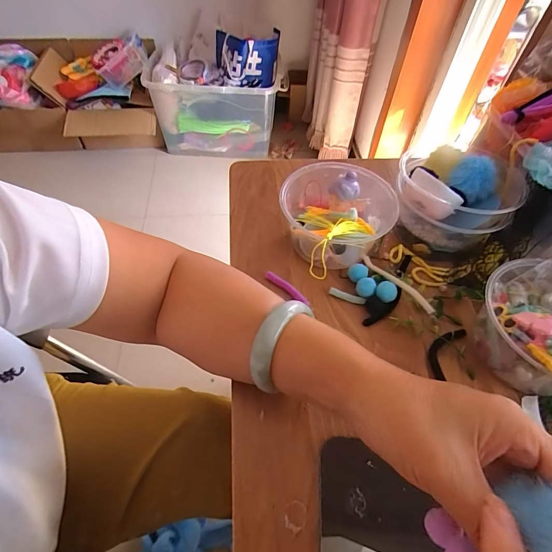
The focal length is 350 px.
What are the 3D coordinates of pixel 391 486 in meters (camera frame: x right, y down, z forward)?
(0.081, 0.149, 0.244)

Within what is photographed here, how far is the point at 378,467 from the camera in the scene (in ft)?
0.828

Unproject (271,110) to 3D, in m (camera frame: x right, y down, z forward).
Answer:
(-0.018, -0.670, 1.403)

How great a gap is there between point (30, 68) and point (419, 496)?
1.803 meters

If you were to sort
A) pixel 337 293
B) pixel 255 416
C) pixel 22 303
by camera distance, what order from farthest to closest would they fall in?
pixel 337 293 → pixel 255 416 → pixel 22 303

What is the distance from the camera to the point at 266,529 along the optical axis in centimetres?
23.3

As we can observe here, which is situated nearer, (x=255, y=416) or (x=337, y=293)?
(x=255, y=416)

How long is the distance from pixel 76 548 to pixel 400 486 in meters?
0.373

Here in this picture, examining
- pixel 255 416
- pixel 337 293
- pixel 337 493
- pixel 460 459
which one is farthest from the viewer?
pixel 337 293

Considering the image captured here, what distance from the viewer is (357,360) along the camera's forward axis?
21.4 cm

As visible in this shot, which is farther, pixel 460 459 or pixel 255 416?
pixel 255 416

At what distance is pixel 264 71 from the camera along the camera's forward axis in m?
1.359

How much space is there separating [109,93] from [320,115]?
2.786ft

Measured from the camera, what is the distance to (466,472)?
164mm

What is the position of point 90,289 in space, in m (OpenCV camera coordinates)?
(-0.130, 0.010, 0.241)

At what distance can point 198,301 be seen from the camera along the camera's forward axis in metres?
0.271

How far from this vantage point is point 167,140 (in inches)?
59.75

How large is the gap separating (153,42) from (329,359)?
170.9 centimetres

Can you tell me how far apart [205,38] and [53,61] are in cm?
61.5

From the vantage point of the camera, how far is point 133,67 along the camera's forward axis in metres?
1.321

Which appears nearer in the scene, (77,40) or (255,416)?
(255,416)

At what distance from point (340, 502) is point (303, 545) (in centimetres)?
3.6

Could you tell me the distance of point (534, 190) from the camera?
0.328 meters
